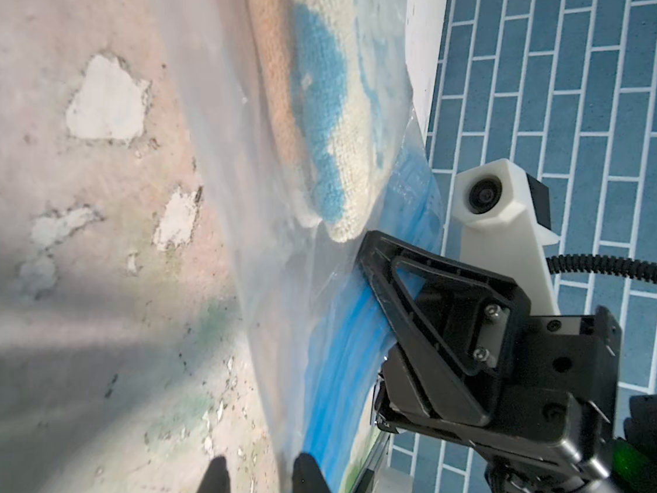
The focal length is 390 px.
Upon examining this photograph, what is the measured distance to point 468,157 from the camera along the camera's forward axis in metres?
0.72

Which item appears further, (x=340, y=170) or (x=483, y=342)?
(x=483, y=342)

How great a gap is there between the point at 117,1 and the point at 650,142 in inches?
30.17

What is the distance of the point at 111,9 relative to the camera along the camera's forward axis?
0.253 feet

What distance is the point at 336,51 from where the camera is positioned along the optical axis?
118 millimetres

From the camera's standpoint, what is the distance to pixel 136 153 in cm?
8.9

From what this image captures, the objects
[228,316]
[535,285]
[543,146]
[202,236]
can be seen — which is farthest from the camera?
[543,146]

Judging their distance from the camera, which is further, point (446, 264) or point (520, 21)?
point (520, 21)

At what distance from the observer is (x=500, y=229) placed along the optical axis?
0.21m

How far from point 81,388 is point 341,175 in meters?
0.09

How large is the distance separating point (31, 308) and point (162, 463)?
0.226 ft

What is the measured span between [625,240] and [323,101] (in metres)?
0.68

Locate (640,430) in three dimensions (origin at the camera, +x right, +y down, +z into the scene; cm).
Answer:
(13.1, 7.3, 19.5)

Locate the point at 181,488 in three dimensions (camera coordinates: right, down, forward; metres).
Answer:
(-0.050, 0.076, 0.127)

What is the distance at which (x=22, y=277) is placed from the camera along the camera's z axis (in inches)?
2.61

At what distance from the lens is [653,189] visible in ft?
2.12

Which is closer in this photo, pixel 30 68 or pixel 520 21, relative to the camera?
pixel 30 68

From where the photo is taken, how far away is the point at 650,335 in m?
0.64

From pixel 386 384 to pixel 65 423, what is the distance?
5.14 inches

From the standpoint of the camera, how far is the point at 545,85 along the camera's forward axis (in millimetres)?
693

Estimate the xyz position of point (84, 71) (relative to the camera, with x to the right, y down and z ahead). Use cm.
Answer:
(-5.0, -3.4, 7.3)

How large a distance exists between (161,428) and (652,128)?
30.35 inches

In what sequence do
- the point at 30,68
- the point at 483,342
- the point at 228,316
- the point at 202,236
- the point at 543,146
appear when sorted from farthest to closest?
the point at 543,146 > the point at 483,342 > the point at 228,316 > the point at 202,236 > the point at 30,68
